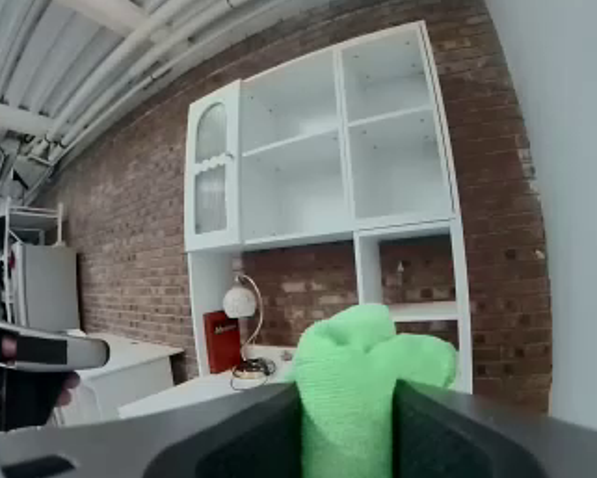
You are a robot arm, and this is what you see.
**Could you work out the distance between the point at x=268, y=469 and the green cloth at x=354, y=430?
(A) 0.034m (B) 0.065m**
A

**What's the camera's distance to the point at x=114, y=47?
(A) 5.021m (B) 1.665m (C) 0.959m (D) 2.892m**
B

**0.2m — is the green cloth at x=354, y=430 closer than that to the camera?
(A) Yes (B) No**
A

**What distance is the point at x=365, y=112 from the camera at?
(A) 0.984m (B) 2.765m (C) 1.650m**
A

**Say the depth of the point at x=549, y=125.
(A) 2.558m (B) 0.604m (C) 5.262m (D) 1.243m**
B

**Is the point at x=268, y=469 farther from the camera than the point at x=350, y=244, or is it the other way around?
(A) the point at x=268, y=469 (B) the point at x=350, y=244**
B

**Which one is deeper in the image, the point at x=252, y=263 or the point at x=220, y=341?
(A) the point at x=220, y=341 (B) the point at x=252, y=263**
B

